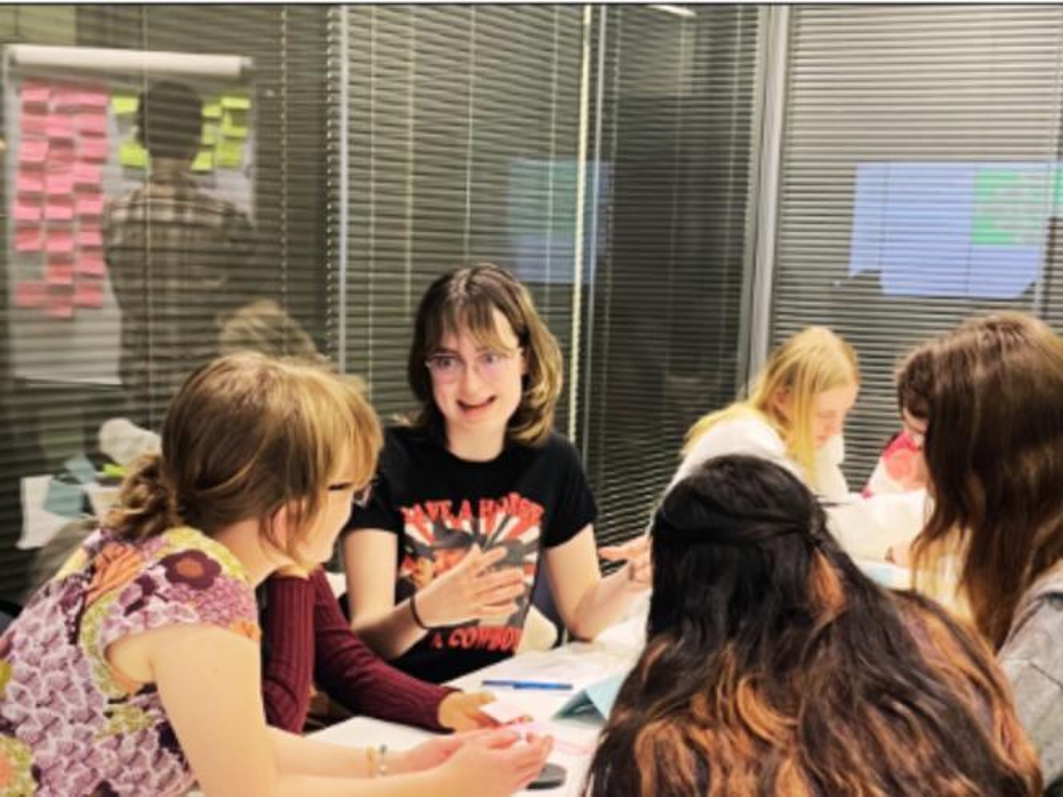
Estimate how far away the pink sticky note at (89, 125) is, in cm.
259.6
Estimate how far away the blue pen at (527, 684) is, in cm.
202.7
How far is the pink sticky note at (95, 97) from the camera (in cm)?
259.2
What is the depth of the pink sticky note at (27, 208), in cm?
248.0
